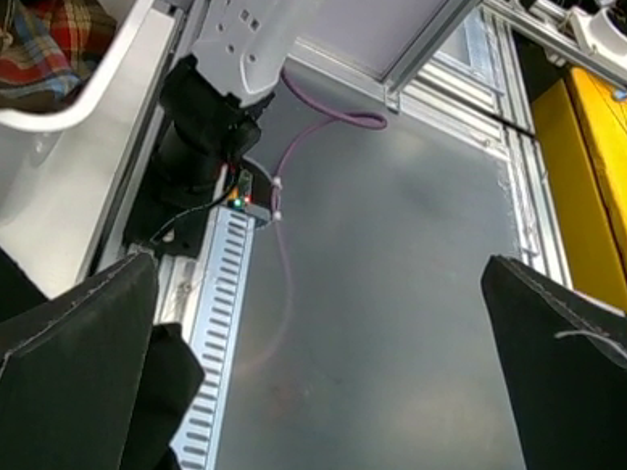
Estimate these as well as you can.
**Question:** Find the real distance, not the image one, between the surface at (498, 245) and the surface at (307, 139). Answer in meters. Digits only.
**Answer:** 0.290

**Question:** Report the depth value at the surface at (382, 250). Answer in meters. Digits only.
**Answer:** 0.709

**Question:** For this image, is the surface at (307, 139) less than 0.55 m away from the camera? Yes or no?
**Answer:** No.

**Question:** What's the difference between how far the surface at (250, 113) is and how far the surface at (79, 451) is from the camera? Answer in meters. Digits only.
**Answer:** 0.411

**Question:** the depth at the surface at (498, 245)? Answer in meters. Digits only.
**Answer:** 0.818

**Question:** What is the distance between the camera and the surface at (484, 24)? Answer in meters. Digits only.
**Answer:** 1.164

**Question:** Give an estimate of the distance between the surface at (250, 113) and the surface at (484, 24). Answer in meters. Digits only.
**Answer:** 0.809

